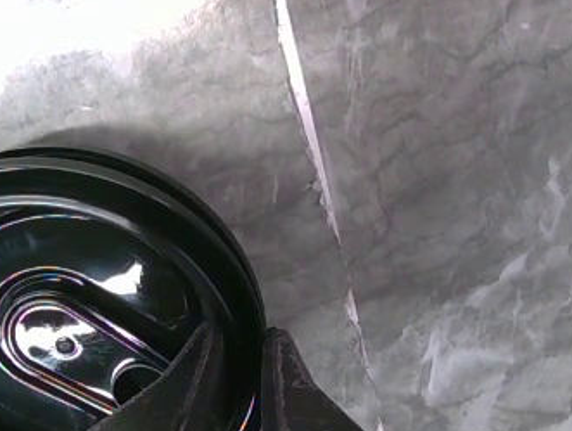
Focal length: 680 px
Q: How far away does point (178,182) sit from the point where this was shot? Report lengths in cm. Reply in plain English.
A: Point (178,182) appears at a camera distance of 15.3 cm.
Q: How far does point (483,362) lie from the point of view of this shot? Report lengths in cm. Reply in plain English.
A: The camera sees point (483,362) at a depth of 17.7 cm.
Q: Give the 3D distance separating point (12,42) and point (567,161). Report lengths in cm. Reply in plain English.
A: The straight-line distance between point (12,42) and point (567,161) is 13.1 cm.
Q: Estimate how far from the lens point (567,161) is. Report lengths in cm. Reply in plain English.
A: The estimated depth of point (567,161) from the camera is 16.1 cm.
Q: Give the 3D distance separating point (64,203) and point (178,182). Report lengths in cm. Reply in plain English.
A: The distance from point (64,203) to point (178,182) is 2.7 cm.
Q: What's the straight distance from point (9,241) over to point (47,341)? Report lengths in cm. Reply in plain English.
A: The straight-line distance between point (9,241) and point (47,341) is 2.5 cm.
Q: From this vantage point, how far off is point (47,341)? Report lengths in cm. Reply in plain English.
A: From the lens, point (47,341) is about 15.5 cm away.
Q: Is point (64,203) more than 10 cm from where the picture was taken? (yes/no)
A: Yes.
